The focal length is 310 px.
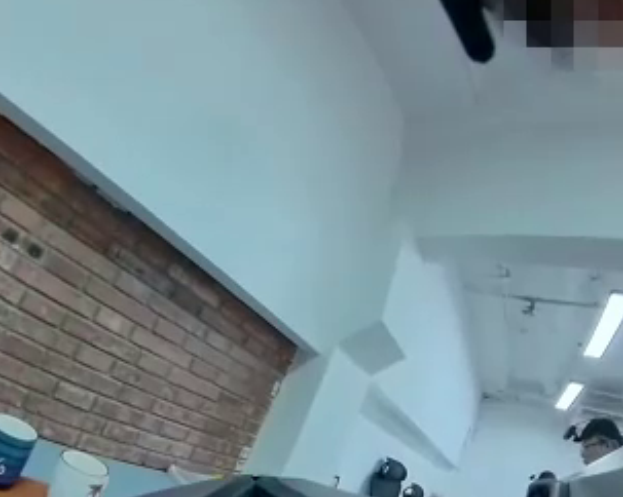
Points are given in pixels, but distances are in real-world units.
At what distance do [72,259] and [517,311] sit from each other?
3.78 metres

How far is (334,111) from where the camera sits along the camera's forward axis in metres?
1.42

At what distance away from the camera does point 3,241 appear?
0.52 m

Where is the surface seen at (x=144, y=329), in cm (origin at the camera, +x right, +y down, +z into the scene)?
(-48.1, 22.2, 79.2)

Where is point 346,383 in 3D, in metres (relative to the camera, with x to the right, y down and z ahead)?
(0.172, 0.587, 1.302)

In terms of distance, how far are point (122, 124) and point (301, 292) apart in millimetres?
796

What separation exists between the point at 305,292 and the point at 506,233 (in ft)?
3.04

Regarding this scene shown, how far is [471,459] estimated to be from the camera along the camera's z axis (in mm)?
4054

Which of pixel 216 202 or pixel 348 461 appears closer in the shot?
pixel 216 202

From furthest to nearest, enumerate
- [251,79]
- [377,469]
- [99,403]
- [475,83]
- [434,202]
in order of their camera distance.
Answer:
[377,469] > [475,83] > [434,202] > [251,79] > [99,403]

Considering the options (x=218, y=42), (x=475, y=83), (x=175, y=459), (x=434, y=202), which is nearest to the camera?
(x=175, y=459)

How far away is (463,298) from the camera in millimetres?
3375

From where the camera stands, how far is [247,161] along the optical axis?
98.9cm

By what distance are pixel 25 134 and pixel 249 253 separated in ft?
2.33

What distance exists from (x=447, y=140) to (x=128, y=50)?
1772 millimetres

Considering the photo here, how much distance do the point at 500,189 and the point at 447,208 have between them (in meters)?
0.28

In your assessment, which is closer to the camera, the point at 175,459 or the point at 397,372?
the point at 175,459

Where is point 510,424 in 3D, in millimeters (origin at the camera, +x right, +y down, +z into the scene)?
(3311, 2544, 4147)

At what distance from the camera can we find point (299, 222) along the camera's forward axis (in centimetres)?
117.1

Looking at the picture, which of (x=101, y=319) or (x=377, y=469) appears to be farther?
(x=377, y=469)

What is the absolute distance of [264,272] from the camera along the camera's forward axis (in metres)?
1.01

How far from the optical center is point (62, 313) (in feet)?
2.02

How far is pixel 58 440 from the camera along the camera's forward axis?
534 mm
